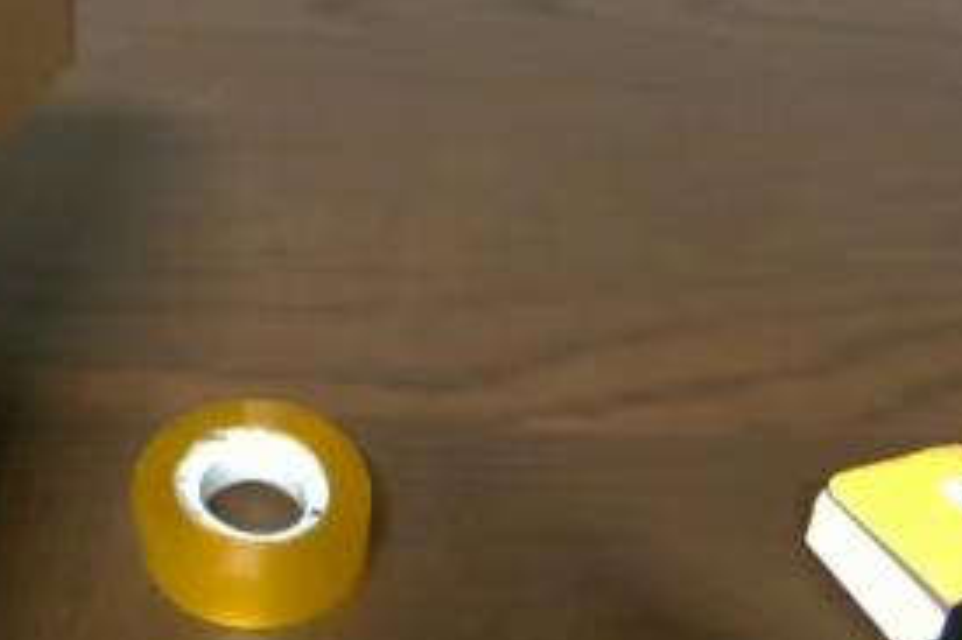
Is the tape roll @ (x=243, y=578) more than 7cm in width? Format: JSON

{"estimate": false}

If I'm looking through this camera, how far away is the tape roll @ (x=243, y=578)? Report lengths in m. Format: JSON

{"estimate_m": 0.249}

